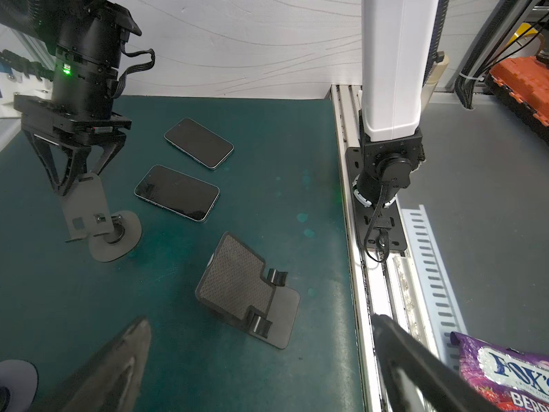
Operator: Along the approach direction, how far is the phone @ <208, 149> past the fingertips, in inches?
Robot: Ignoring sideways offset, the phone @ <208, 149> is ahead of the fingertips along the tool axis by 15.6 inches.
Operator: The phone @ <208, 149> sideways from the fingers: how far, in inches?
Robot: The left/right gap between the gripper fingers and the phone @ <208, 149> measures 4.2 inches to the left.
